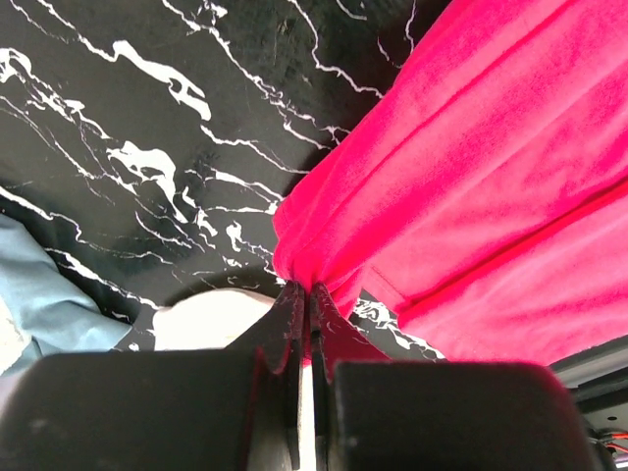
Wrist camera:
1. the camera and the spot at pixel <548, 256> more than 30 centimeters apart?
Nope
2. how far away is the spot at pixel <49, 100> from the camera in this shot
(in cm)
20.0
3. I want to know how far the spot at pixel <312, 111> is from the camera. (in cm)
18.0
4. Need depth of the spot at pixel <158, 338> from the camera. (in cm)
31.0
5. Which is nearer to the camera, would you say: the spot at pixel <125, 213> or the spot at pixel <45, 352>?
spot at pixel <125, 213>
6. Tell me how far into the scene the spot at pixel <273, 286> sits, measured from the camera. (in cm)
26.2
